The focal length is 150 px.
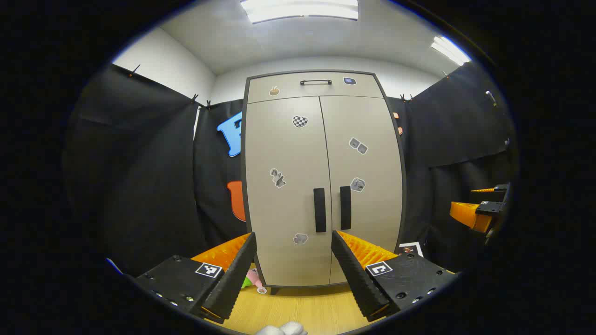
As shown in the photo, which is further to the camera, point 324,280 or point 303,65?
point 303,65

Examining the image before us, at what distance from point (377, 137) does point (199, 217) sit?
108.9 centimetres

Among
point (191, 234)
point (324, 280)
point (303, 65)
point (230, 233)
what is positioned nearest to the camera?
point (324, 280)

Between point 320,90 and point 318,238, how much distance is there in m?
0.55

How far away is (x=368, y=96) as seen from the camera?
42.5 cm

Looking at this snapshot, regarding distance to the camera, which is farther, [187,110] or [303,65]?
[303,65]

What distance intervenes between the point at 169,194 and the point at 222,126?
606mm

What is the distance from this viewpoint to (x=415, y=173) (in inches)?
29.34

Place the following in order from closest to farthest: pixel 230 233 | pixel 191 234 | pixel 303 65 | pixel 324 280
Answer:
1. pixel 324 280
2. pixel 191 234
3. pixel 230 233
4. pixel 303 65

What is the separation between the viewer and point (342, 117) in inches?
17.01

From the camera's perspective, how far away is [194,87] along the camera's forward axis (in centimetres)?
103.8

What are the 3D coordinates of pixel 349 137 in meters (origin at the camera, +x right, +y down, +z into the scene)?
(0.163, -0.113, 0.430)

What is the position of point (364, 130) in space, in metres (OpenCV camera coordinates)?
(0.220, -0.145, 0.432)

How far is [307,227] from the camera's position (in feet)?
1.36

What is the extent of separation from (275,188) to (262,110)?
284 mm

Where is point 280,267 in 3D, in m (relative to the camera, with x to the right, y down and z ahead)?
(-0.056, 0.383, 0.408)

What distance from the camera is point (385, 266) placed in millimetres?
63

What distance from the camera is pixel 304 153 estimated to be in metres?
0.43

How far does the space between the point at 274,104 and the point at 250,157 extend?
210 mm

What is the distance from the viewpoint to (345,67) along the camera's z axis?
1179mm

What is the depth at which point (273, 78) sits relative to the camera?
45.7 cm

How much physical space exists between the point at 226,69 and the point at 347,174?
1951 millimetres

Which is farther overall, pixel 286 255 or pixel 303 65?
pixel 303 65
